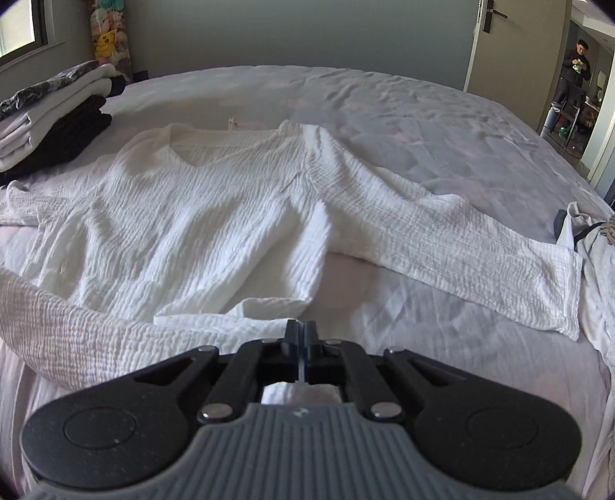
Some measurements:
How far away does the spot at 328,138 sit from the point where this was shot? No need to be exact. Roughly 43 centimetres from the viewpoint.
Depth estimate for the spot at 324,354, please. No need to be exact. Close to 10 centimetres.
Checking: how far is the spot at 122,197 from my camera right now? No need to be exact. Looks like 36 centimetres.
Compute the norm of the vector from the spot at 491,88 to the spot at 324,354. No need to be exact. I'd say 212 centimetres.
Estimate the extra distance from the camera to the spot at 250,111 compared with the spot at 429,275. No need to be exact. Depth difference is 29 centimetres.
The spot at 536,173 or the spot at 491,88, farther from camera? The spot at 491,88 lies farther out.
